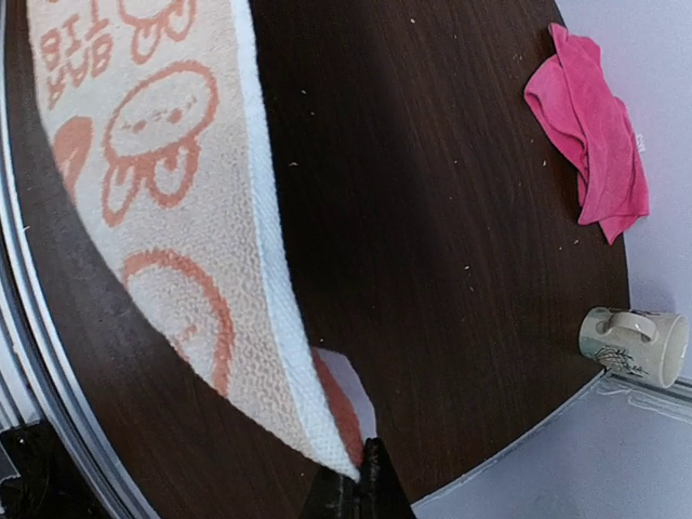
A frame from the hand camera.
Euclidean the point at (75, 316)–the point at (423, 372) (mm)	327
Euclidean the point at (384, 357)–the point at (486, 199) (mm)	191
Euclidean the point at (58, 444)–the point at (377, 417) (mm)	317
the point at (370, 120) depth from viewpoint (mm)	319
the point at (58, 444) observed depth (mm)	235
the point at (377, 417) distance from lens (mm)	335
